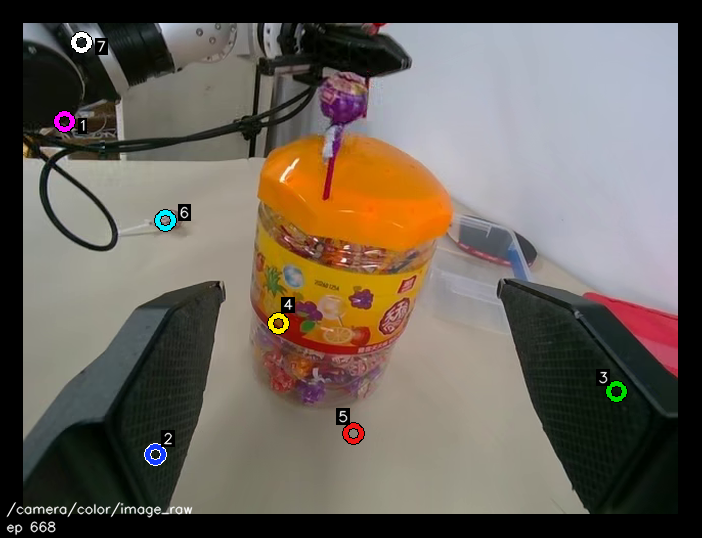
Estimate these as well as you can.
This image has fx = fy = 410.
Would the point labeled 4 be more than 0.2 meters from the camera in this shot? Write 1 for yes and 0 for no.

1

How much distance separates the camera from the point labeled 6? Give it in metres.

0.531

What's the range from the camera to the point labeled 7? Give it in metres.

0.281

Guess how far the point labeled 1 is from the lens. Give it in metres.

0.293

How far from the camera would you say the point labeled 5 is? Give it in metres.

0.341

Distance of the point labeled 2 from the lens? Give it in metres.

0.065

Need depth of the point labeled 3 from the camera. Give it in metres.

0.062

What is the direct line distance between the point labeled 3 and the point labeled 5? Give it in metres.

0.307

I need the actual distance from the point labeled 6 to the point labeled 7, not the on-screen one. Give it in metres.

0.272

